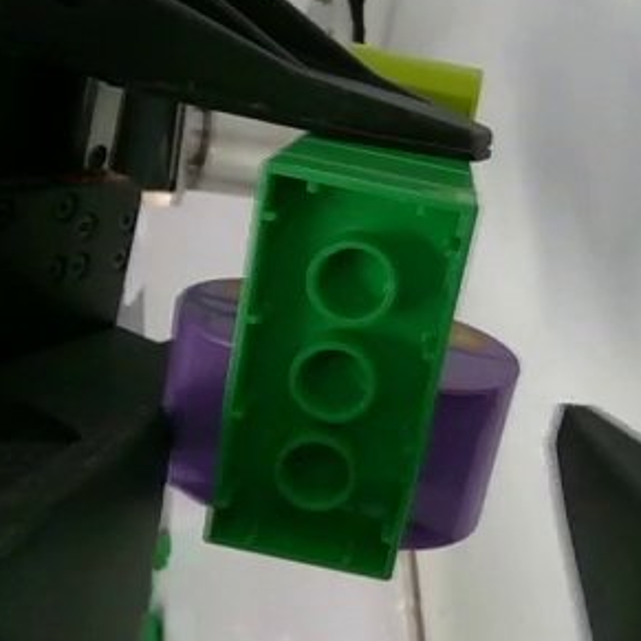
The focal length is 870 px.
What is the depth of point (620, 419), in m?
0.287
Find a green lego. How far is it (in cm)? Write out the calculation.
Location: (360, 245)
Endpoints: (239, 331), (439, 374)
Apparent size = √((439 - 239)² + (374 - 331)²) = 205 px
Actual size ≈ 3.1 cm
Depth = focal length × actual size / apparent size = 870 × 3.1 / 205 = 13.2 cm
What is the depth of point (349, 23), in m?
0.476
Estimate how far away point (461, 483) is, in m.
0.151
